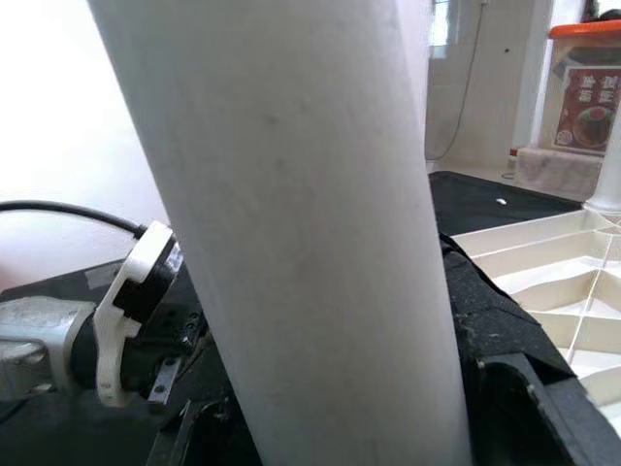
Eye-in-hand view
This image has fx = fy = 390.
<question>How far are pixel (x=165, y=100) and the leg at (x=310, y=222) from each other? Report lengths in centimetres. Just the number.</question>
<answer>2.5</answer>
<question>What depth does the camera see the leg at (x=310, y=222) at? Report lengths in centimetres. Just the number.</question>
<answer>5.3</answer>
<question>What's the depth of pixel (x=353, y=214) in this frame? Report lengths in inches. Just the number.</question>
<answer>2.1</answer>
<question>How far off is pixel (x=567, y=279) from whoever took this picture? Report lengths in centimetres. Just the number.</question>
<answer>42.1</answer>
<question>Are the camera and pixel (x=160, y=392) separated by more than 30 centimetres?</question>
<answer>no</answer>
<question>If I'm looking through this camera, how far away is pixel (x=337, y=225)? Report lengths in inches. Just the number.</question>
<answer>2.1</answer>
